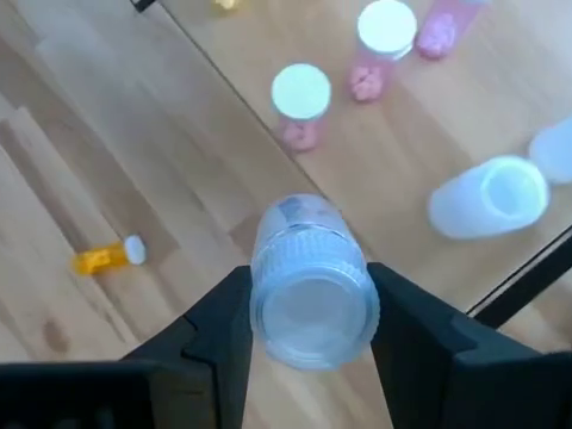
> Judging by the image, how wide do you think the white cap at (302, 87) is?
26 mm
> Depth comparison between the white cap at (302, 87) and the yellow bottle at (124, 254): which is farther?
the yellow bottle
